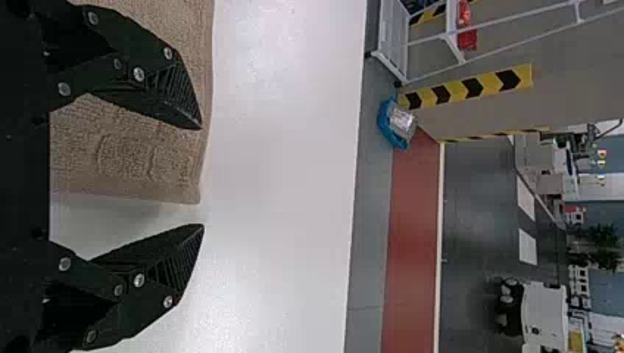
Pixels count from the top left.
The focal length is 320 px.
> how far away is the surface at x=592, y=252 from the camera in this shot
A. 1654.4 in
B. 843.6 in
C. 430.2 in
C.
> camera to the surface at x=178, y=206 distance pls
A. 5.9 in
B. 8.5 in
B.
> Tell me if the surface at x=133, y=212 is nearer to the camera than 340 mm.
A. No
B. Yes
B.
